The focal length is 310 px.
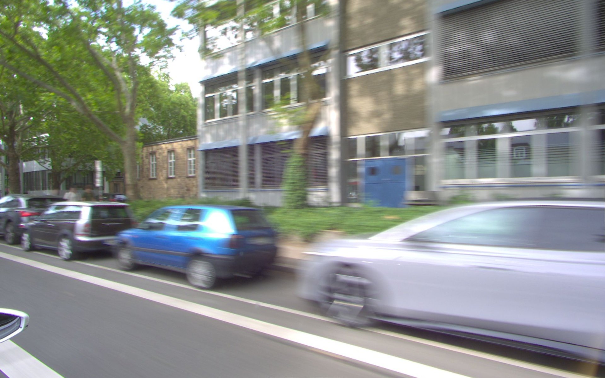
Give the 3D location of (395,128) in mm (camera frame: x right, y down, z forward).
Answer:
(3862, -2679, 12935)

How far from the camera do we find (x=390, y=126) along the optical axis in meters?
13.1

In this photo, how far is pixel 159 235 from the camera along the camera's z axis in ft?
19.5

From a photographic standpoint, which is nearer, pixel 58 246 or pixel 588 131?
pixel 58 246

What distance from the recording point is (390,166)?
43.1ft

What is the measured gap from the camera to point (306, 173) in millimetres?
10724

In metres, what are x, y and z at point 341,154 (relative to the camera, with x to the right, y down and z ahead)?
(1.74, -1.74, 13.92)

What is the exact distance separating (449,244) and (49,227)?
29.3 feet

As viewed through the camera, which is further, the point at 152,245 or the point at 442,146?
the point at 442,146

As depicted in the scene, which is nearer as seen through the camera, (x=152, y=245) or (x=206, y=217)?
(x=206, y=217)

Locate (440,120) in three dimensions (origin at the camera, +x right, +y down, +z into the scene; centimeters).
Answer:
(495, -256, 1114)

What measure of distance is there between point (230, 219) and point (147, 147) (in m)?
39.4

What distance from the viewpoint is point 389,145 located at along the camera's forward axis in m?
16.3

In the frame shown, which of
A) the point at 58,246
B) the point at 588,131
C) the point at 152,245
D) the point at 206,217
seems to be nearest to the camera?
the point at 206,217

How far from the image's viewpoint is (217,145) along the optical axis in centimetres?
1719

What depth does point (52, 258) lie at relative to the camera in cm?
791

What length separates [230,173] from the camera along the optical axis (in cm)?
1729

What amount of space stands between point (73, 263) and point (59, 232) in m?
1.32

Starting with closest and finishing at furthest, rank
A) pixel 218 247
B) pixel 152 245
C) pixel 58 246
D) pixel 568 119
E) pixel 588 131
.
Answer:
pixel 218 247, pixel 152 245, pixel 58 246, pixel 588 131, pixel 568 119

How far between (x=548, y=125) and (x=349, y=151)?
7724mm

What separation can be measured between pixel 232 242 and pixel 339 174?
30.4ft

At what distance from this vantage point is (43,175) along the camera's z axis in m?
58.9

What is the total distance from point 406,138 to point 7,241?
16061mm
